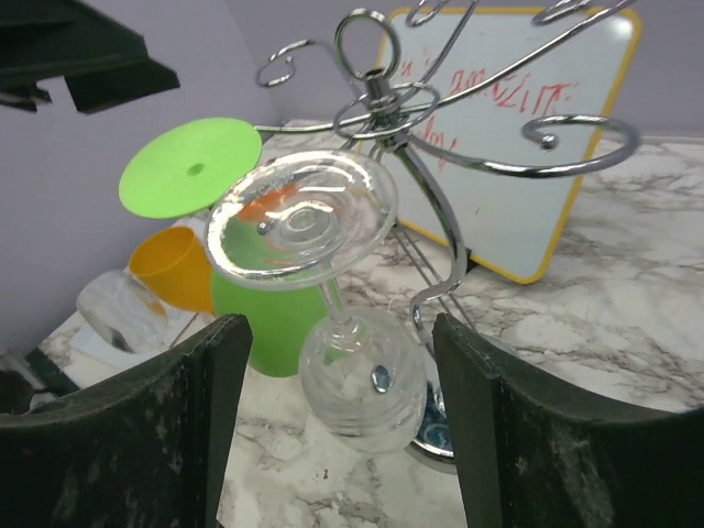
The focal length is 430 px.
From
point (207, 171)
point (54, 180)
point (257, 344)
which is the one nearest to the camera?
point (207, 171)

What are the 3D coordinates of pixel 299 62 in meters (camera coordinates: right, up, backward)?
(-0.118, 0.436, -0.913)

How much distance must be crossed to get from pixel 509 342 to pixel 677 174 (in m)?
0.34

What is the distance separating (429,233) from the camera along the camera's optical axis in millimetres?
583

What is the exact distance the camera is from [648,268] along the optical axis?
1.568 ft

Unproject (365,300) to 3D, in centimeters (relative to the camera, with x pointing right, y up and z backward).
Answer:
(1.4, -4.4, -57.0)

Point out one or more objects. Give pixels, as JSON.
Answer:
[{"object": "clear wine glass", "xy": [361, 374]}]

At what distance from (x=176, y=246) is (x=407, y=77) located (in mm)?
382

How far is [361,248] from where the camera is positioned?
5.47 inches

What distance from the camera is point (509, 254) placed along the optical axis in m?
0.49

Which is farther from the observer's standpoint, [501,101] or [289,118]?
[289,118]

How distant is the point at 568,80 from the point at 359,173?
1.253ft

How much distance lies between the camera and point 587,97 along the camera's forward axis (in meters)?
0.42

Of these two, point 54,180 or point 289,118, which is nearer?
point 54,180

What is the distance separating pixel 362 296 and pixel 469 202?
183 millimetres

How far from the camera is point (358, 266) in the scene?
0.62m

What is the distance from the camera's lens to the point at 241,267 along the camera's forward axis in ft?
0.47

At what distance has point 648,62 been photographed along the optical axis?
57.4 centimetres
